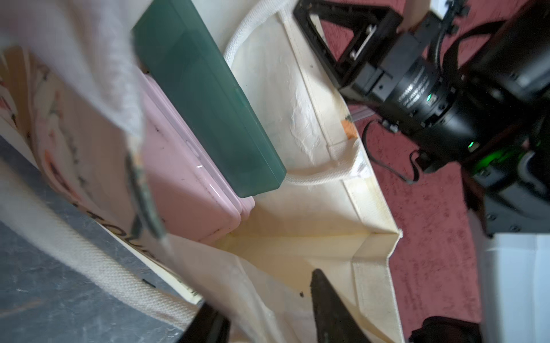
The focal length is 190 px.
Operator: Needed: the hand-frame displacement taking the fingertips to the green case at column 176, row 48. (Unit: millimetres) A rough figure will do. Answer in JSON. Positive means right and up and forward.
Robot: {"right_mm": -79, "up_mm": 101, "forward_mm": 121}
